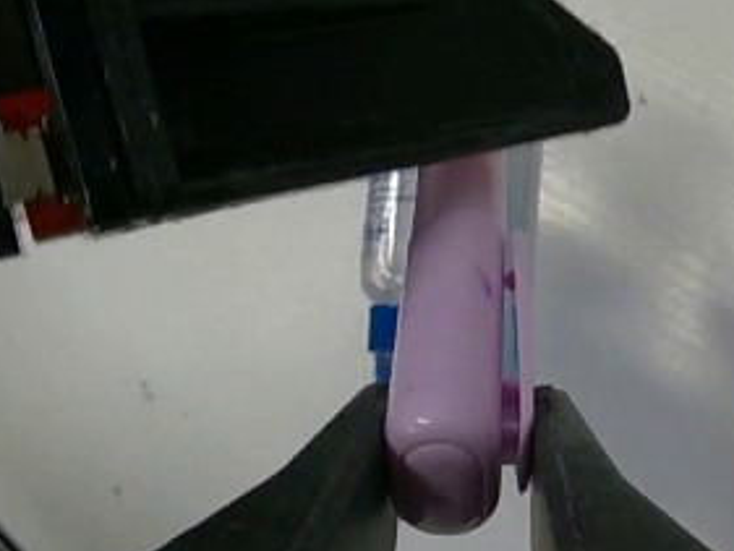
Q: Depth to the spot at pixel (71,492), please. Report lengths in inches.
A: 16.8
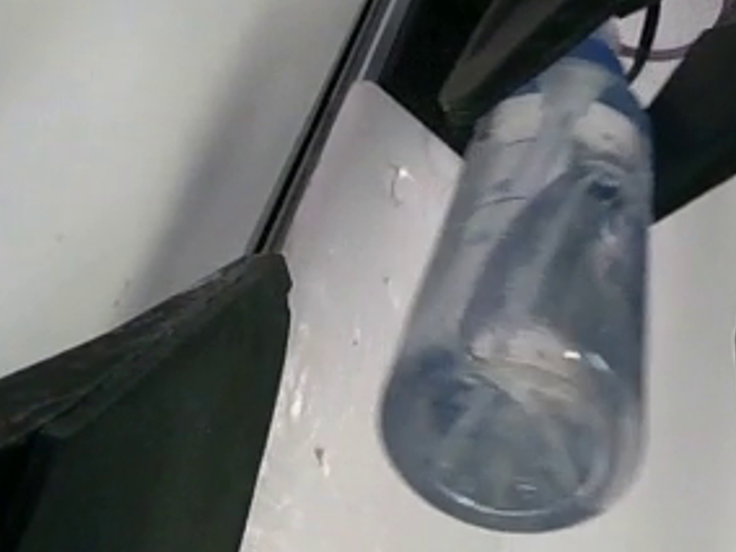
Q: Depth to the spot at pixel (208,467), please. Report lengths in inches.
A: 4.9
